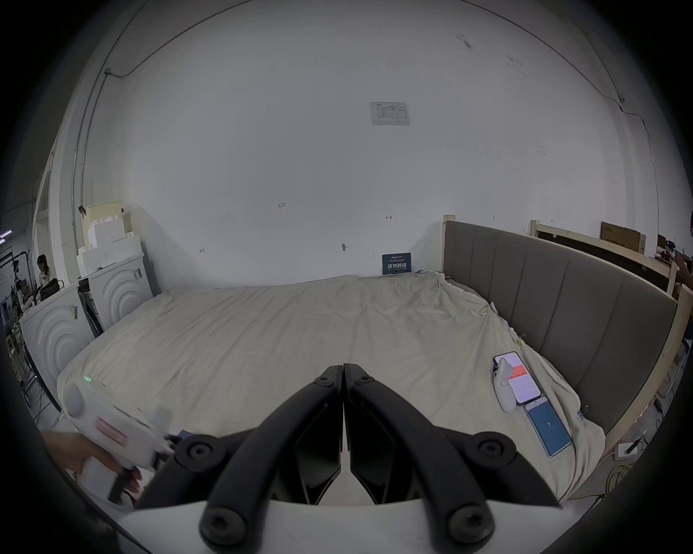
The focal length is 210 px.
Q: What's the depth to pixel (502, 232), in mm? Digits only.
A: 574
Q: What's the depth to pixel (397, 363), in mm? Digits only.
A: 499
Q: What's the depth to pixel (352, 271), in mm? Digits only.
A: 1236
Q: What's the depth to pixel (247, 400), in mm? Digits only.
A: 400
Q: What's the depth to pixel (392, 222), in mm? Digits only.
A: 1145
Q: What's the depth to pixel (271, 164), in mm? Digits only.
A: 1030
